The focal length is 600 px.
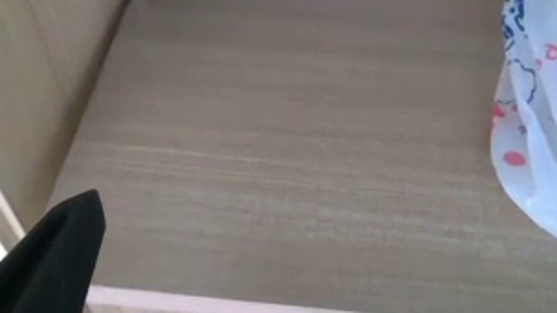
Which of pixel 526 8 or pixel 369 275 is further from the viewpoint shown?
pixel 526 8

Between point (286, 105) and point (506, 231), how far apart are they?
0.213 metres

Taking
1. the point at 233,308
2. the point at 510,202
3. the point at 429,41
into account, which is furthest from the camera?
the point at 429,41

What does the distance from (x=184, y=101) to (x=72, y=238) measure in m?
0.428

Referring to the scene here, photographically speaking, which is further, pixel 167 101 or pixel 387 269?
pixel 167 101

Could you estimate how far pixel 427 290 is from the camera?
1.387 feet

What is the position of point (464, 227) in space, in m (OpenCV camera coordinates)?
(0.144, 0.056, 0.458)

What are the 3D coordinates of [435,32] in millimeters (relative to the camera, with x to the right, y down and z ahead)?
(153, -120, 601)

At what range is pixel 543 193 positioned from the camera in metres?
0.417

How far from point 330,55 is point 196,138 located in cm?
15.8

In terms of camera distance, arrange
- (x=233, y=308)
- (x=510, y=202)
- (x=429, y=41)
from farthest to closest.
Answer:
(x=429, y=41) > (x=510, y=202) > (x=233, y=308)

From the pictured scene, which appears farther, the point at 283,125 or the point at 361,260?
the point at 283,125

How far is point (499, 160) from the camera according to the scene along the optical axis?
0.450 metres

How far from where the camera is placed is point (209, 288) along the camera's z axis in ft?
1.369

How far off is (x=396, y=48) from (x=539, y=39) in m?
0.150

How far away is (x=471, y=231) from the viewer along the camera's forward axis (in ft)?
1.496

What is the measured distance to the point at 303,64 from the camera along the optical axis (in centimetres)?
56.6

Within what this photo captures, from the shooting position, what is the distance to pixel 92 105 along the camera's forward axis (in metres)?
0.525

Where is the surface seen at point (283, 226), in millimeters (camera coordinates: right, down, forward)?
(3, 54, 454)

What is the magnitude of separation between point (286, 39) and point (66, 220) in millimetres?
493

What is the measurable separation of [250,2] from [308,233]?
10.85 inches

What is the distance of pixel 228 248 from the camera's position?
1.443ft

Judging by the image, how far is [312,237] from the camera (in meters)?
0.448
